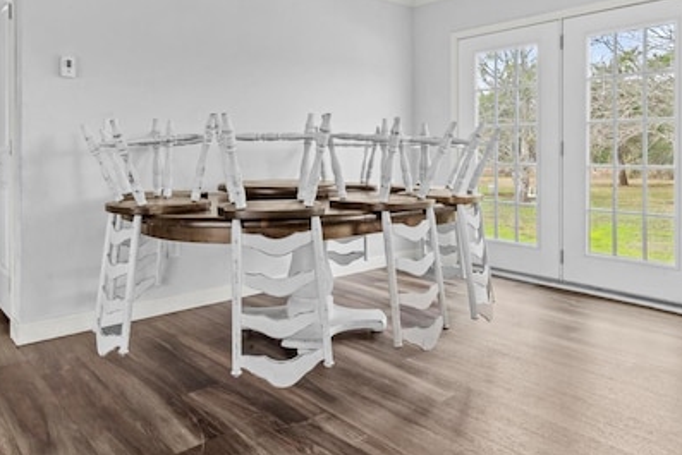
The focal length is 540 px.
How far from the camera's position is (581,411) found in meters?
2.08

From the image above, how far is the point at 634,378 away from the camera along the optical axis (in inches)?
94.6

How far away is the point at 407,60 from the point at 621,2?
1740mm

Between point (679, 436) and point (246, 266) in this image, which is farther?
point (246, 266)

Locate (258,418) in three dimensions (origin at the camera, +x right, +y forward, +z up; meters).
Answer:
(-0.30, 1.96, -0.67)

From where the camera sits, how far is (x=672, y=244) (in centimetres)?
346

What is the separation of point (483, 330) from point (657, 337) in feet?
2.88

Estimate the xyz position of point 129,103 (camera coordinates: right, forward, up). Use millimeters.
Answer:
(-1216, 2959, 712)

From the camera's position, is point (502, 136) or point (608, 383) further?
point (502, 136)

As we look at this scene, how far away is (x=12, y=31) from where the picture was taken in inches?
105

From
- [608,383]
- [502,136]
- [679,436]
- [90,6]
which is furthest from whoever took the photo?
[502,136]

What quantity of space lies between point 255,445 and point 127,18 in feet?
7.90

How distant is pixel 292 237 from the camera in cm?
197

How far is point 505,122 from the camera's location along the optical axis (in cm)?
421

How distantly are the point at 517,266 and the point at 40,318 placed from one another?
3256 mm

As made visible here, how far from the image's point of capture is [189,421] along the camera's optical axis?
1920mm

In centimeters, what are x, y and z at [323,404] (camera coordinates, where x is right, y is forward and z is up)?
(-7, 208, -66)

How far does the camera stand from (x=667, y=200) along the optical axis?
3.46 metres

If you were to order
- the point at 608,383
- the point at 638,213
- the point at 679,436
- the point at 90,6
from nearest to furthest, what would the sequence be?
the point at 679,436 < the point at 608,383 < the point at 90,6 < the point at 638,213

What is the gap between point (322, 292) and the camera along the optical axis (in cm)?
195

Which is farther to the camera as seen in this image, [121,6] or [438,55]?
[438,55]

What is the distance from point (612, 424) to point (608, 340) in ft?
3.27

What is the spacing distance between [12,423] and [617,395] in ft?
7.38
